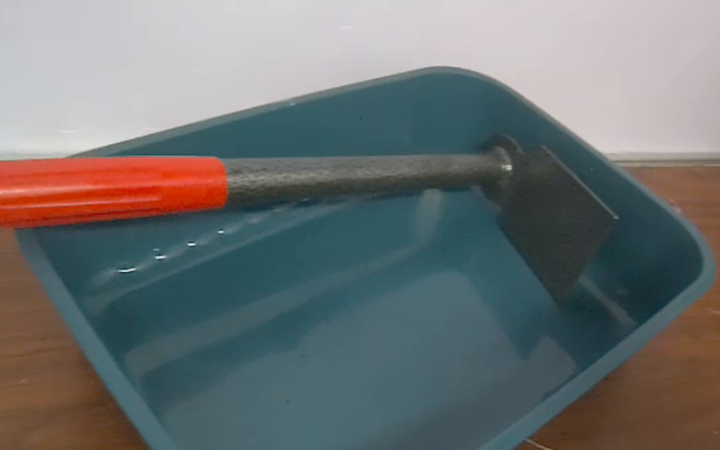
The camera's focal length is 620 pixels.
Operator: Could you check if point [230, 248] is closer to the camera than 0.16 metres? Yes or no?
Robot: no
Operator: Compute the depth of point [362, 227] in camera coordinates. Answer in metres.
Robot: 0.437 metres
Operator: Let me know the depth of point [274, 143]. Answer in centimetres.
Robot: 41.3 centimetres
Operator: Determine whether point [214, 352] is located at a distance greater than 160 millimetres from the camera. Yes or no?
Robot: yes
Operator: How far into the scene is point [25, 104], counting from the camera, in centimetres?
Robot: 44.4 centimetres
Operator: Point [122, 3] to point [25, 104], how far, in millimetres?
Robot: 93 millimetres
